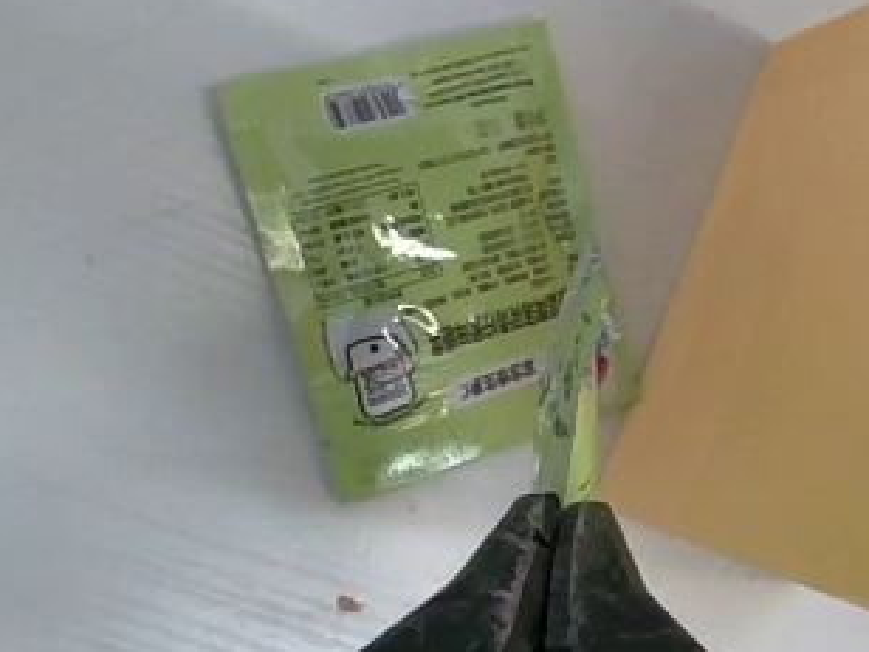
The real-world width of the packet near (413, 179) is close to 9 centimetres.
